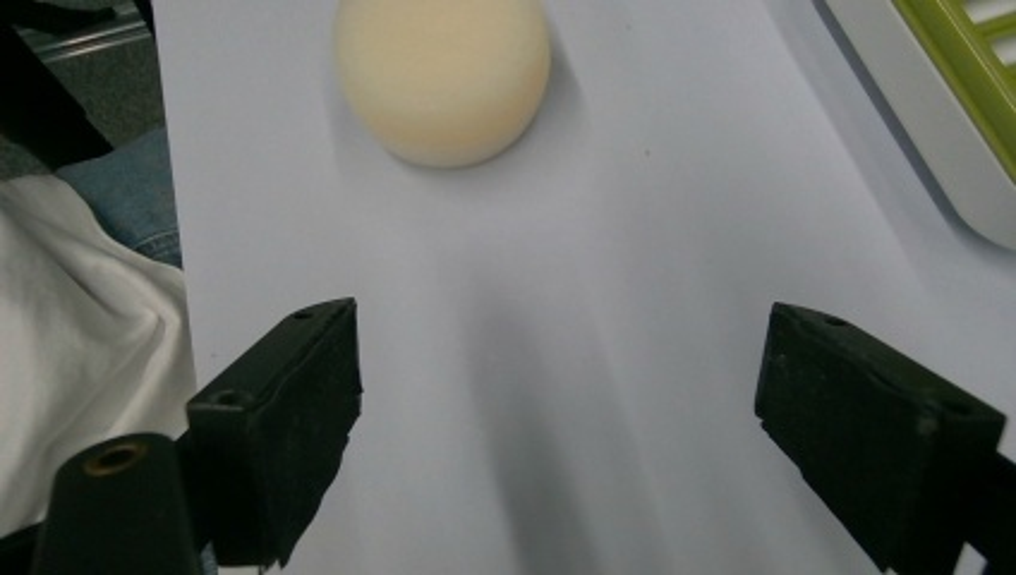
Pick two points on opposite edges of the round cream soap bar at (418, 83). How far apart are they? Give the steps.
Actual size ≈ 6.0 cm
Opposite edges: (341, 83), (547, 83)
Size in the image = 547 − 341 = 206 px
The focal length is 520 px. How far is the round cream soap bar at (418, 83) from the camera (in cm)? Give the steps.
Distance from the camera = focal length × actual size / size in the image = 520 × 6.0 / 206 = 15.1 cm
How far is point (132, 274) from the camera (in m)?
0.265
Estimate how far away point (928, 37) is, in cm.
14.3
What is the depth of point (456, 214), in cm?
17.2
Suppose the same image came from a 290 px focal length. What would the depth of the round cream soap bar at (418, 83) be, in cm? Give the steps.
Distance from the camera = focal length × actual size / size in the image = 290 × 6.0 / 206 = 8.4 cm
